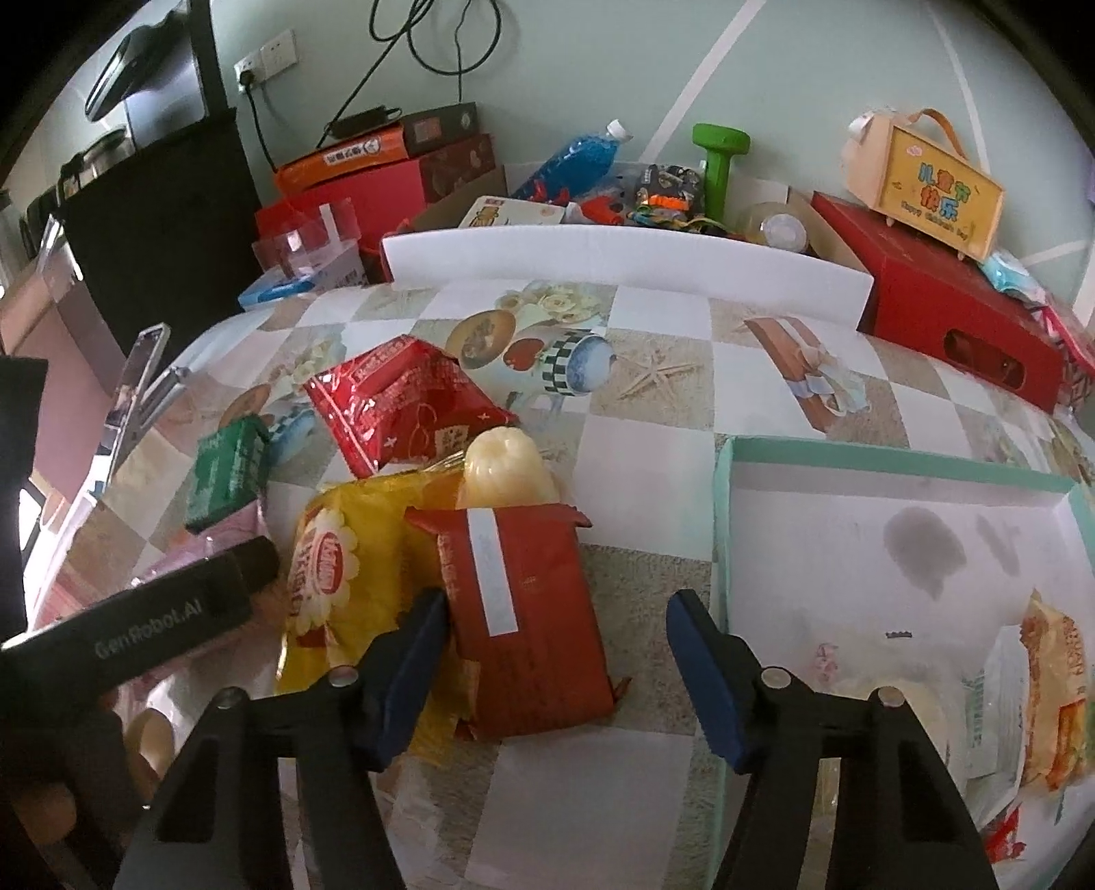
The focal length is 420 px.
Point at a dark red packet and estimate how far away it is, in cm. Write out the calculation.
Location: (527, 617)
Edges: (454, 627), (589, 593)
Span in the image = sqrt((589 - 454)^2 + (627 - 593)^2) = 139 px
Physical span: about 3.9 cm
Distance from the camera = focal length * physical span / span in the image = 420 * 3.9 / 139 = 11.8 cm
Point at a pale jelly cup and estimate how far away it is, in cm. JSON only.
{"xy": [507, 459], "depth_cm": 14.4}
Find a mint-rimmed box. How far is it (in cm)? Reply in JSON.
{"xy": [890, 466], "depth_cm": 14.4}
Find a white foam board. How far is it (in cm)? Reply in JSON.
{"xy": [616, 261], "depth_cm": 27.7}
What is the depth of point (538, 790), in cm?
10.8
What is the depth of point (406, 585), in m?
0.118
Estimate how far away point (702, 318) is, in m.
0.235
